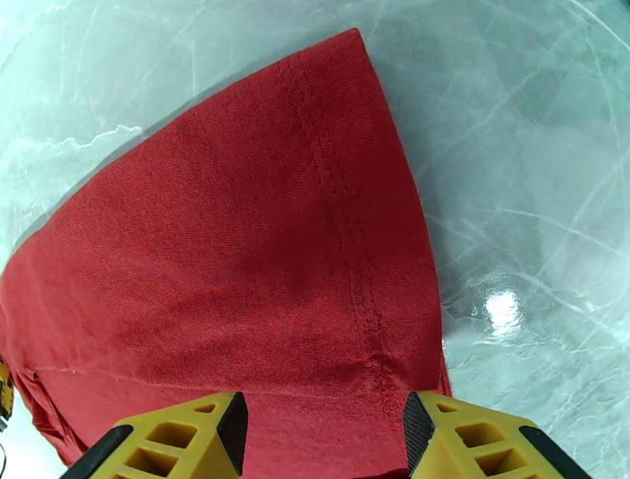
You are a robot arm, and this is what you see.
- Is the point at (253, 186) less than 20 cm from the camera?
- yes
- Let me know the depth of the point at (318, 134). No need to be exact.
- The estimated depth of the point at (318, 134) from the camera is 9 cm.
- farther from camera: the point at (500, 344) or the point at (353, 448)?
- Given the point at (500, 344) and the point at (353, 448), the farther one from the lens is the point at (353, 448).
